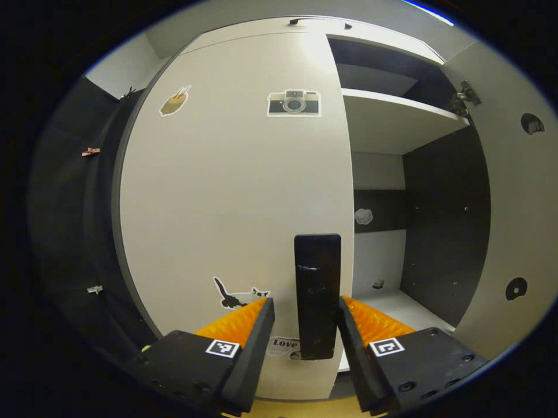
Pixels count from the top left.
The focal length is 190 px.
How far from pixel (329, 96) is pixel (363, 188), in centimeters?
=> About 32.5cm
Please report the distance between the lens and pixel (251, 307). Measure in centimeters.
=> About 12.1cm
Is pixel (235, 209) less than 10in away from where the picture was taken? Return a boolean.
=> True
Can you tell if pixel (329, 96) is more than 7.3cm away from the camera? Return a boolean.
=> True
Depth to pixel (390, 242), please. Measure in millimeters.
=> About 425mm
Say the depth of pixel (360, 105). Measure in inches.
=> About 8.0in
